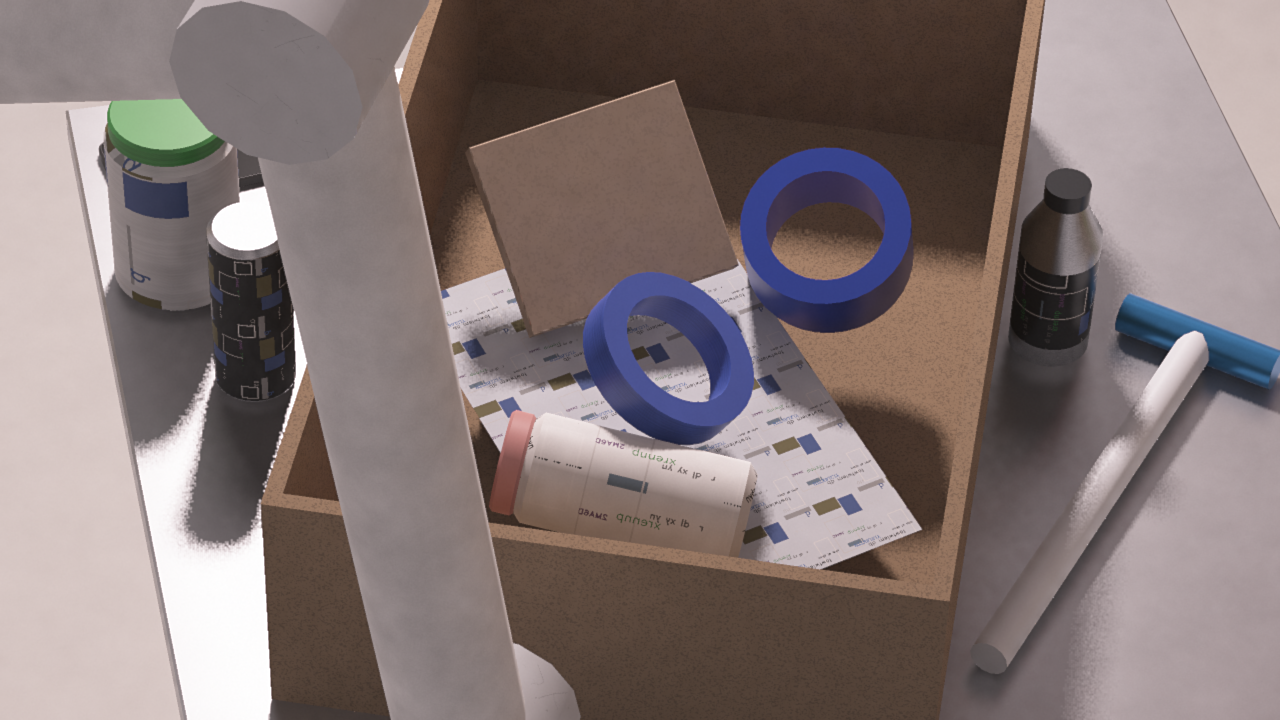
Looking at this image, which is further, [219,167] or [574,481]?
[219,167]

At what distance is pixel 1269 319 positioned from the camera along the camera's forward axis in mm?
2771

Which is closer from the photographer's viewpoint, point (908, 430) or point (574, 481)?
point (574, 481)

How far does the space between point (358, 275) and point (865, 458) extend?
648 mm

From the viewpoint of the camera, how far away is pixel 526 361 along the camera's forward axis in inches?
103.50

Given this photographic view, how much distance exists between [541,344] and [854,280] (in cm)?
20.3

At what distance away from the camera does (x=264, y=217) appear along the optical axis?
261.8cm

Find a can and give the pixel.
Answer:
(249, 305)

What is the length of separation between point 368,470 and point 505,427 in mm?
490

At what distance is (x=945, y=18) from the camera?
2815 millimetres

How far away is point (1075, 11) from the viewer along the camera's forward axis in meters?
3.000

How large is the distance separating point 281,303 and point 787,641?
44.3cm

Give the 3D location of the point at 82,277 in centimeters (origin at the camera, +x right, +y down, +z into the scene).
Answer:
(-55.4, -8.2, 412.0)

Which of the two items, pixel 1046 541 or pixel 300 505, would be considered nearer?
pixel 300 505

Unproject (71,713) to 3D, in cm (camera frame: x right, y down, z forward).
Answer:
(-50.9, 31.7, 371.0)

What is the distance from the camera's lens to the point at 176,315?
274.6cm

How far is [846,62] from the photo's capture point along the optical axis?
2.856 metres

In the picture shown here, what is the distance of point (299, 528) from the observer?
2.397 metres
